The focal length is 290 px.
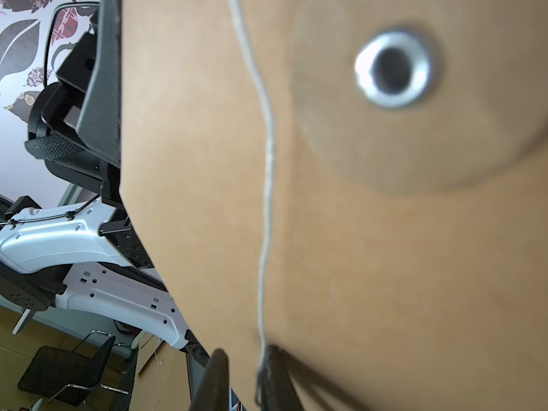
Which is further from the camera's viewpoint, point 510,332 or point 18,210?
point 18,210

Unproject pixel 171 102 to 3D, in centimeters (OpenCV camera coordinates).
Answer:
(-2.2, -2.1, 6.0)

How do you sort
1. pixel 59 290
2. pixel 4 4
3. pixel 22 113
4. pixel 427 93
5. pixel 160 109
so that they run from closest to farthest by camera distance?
pixel 427 93 < pixel 160 109 < pixel 59 290 < pixel 4 4 < pixel 22 113

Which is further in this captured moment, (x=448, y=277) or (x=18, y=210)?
(x=18, y=210)

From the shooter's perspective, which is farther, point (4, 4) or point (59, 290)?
point (4, 4)

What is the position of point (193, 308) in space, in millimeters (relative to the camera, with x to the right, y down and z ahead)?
(-35, 40, 121)

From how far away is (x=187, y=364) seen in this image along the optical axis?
681mm

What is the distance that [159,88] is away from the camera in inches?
2.33

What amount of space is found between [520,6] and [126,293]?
0.45 m

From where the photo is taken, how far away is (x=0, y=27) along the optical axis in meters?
0.49

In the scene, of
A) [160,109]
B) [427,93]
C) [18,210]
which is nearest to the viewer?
[427,93]

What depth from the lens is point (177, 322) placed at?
1.382 feet

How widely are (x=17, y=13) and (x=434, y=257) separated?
74.6 centimetres

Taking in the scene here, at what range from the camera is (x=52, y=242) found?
270 mm

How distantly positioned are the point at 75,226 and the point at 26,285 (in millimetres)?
131

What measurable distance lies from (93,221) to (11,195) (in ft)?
1.99

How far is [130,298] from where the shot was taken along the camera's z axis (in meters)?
0.39

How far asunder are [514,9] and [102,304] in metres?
0.45

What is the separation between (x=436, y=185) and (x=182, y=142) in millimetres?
51

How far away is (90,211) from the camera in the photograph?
0.862 ft

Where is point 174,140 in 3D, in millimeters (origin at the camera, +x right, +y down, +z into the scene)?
(-24, -15, 67)

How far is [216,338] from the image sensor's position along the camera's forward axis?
123 mm

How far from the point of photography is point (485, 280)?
50 mm
